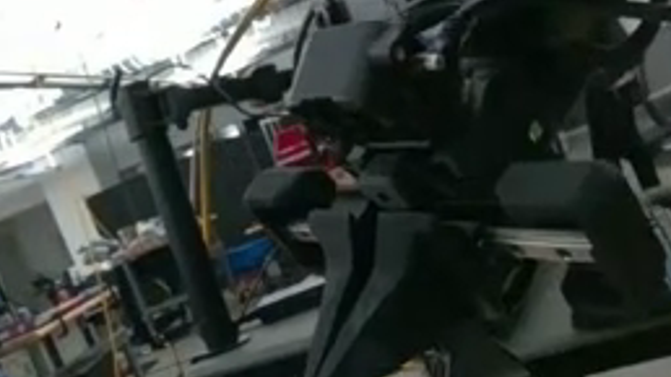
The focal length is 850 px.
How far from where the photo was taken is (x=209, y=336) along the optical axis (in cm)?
117.9

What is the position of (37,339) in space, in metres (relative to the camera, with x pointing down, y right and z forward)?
(0.819, -1.624, 4.430)

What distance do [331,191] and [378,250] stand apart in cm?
6.6

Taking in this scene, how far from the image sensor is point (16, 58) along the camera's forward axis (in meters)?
4.94

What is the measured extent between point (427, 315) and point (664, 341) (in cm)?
67.7

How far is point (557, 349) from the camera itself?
934 mm

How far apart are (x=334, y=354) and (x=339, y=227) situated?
0.05 meters

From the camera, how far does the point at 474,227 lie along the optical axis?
12.52 inches

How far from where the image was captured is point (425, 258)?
31.6cm

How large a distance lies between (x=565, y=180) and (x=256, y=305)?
3.429ft

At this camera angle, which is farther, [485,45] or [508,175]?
[485,45]

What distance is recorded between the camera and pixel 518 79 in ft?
1.15

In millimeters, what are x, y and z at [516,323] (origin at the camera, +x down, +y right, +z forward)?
(168, 221, 1040)

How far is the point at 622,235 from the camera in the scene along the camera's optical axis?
27.9 centimetres

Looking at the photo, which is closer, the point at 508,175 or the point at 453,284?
the point at 508,175

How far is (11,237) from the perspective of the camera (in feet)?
16.56

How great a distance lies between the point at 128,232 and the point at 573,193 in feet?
17.01

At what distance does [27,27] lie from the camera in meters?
4.93

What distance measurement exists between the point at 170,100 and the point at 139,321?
4.05 m

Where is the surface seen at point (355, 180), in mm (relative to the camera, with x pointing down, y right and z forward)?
(-2, 8, 366)

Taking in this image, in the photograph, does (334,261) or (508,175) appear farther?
(334,261)
